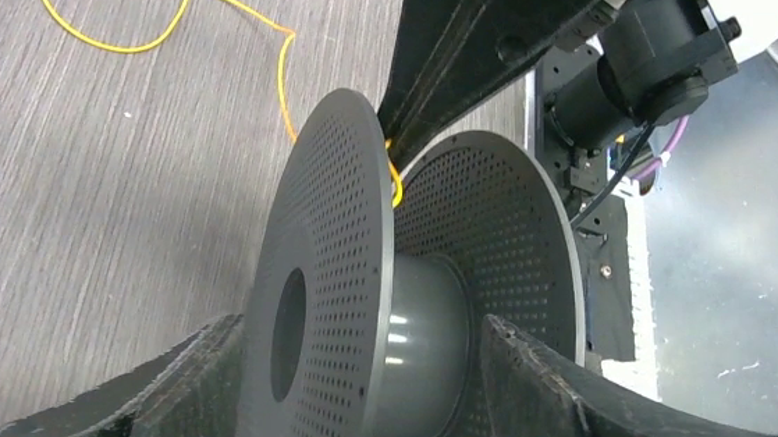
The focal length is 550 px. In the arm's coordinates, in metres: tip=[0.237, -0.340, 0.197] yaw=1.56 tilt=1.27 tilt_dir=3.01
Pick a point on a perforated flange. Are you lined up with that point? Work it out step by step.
Perforated flange: pixel (320, 298)
Going straight down, the gripper lands at: (363, 327)
Offset right in the image: about -0.005 m
Offset up in the image: about 0.014 m
Image right, in the arm's axes = (cos(yaw), sin(yaw)) = (cos(1.56), sin(1.56)) = (0.011, 1.000)
Image up, in the arm's axes = (-sin(yaw), cos(yaw)) = (-1.000, 0.011)
Move = offset right * image right + offset up * image up = -0.005 * (0.011, 1.000) + 0.014 * (-1.000, 0.011) = (-0.014, -0.005) m
Target = tip + move = (0.237, -0.340) + (-0.014, -0.005) = (0.223, -0.345) m
Length of the move = sqrt((-0.014)^2 + (-0.005)^2) = 0.015 m
Lined up (within 0.02 m)? 0.015 < 0.02, so yes
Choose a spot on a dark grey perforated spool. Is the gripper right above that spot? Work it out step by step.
Dark grey perforated spool: pixel (480, 208)
Going straight down, the gripper lands at: (363, 327)
Offset right in the image: about 0.056 m
Offset up in the image: about 0.057 m
Image right, in the arm's axes = (cos(yaw), sin(yaw)) = (cos(1.56), sin(1.56)) = (0.011, 1.000)
Image up, in the arm's axes = (-sin(yaw), cos(yaw)) = (-1.000, 0.011)
Move = offset right * image right + offset up * image up = 0.056 * (0.011, 1.000) + 0.057 * (-1.000, 0.011) = (-0.056, 0.057) m
Target = tip + move = (0.237, -0.340) + (-0.056, 0.057) = (0.181, -0.283) m
Length of the move = sqrt((-0.056)^2 + 0.057^2) = 0.080 m
Lined up (within 0.02 m)? 0.080 >= 0.02, so no
